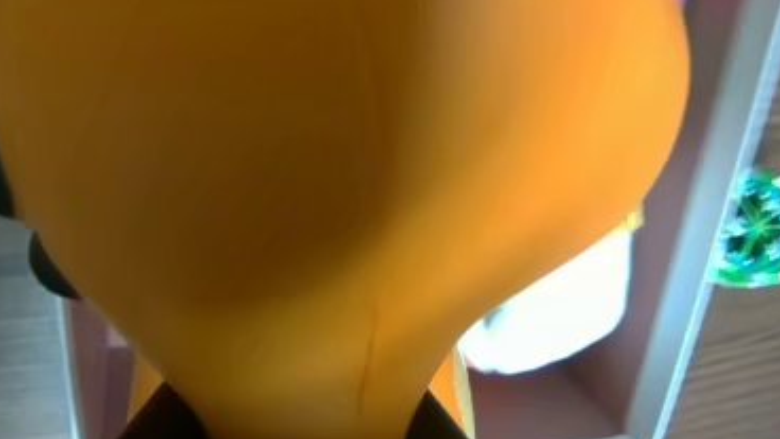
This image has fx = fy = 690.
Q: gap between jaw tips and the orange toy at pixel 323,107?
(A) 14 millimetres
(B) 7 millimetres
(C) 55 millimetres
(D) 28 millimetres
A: C
